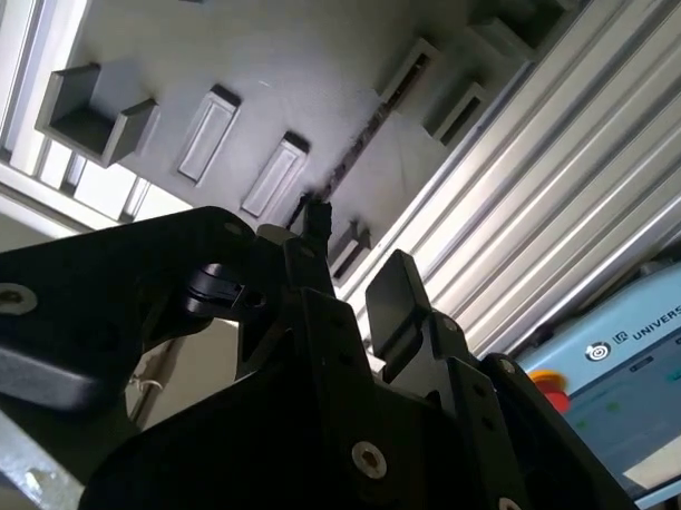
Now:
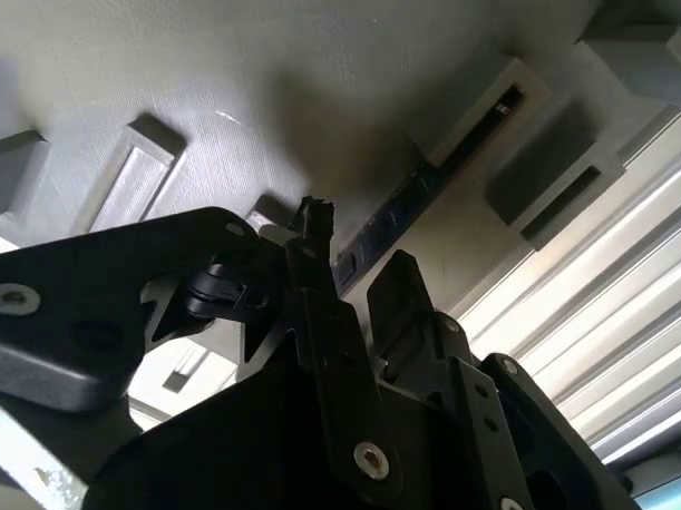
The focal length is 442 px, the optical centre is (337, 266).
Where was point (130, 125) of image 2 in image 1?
[211, 90]
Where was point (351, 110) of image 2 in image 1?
[337, 75]
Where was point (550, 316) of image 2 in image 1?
[479, 209]
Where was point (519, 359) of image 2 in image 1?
[463, 242]
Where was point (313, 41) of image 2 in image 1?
[312, 36]
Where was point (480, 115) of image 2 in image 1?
[406, 71]
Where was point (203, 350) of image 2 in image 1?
hidden
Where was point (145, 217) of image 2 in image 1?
[216, 150]
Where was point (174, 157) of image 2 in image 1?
[235, 108]
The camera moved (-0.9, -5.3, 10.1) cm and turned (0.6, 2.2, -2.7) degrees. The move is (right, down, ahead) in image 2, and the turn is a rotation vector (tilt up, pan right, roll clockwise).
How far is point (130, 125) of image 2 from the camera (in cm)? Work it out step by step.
In image 1: (211, 90)
Lens distortion: small
Corrected for the turn = (211, 90) rotated by (-0.6, -2.2, 2.7) degrees = (201, 87)
Disparity in x = 201 - 130 = 71 px
Pixels from centre = 201 - 337 = -136 px
Depth = (focal length × move right - pixels from centre × move ahead) / disparity = (442 × (-0.9) - (-136) × 10.1) / 71 = (-397.8 - (-1373.6)) / 71 = 975.8 / 71 = 13.7 cm
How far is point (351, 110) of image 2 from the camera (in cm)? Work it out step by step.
In image 1: (337, 75)
Lens distortion: small
Corrected for the turn = (337, 75) rotated by (-0.6, -2.2, 2.7) degrees = (329, 80)
Disparity in y = 80 - 110 = -30 px
Pixels from centre = 80 - 266 = -186 px
Depth = (focal length × move down - pixels from centre × move ahead) / disparity = (442 × (-5.3) - (-186) × 10.1) / (-30) = (-2342.6 - (-1878.6)) / (-30) = -464 / (-30) = 15.5 cm
